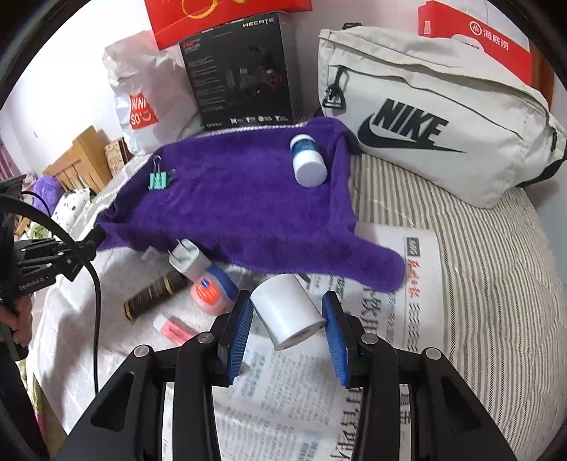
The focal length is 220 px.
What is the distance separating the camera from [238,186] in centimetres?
26.4

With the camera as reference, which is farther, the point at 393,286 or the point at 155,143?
the point at 155,143

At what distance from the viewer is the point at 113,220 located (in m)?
0.243

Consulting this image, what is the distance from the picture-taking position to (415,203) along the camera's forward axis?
0.218m

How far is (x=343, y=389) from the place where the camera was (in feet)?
0.392

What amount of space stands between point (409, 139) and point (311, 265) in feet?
0.642

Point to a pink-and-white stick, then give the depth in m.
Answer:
(174, 328), 0.151 m

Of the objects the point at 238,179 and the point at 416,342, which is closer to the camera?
the point at 416,342

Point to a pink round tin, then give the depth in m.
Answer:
(211, 291), 0.161 m

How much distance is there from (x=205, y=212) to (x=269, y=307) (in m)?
0.182

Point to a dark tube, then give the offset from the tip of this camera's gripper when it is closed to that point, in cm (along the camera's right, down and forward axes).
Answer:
[156,293], offset (-12.7, 1.3, 4.8)

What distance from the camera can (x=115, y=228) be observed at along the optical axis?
0.692ft

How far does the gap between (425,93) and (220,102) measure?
37.4 centimetres

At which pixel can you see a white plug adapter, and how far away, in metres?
[186,257], 0.174 metres

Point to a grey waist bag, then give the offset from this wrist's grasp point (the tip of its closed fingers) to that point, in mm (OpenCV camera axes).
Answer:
(443, 117), offset (172, -174, 38)

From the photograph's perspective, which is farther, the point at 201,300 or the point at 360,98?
the point at 360,98

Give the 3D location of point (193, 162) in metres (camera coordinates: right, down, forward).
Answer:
(-0.162, -0.134, 0.330)

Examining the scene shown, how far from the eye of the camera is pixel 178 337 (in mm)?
146

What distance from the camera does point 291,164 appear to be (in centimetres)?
27.9

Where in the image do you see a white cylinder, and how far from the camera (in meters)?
(285,310), 0.096 meters

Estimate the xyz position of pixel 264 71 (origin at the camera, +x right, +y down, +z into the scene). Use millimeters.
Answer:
(-41, -299, 299)

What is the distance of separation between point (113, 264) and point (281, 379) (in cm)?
25.4

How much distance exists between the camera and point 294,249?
16.3 centimetres
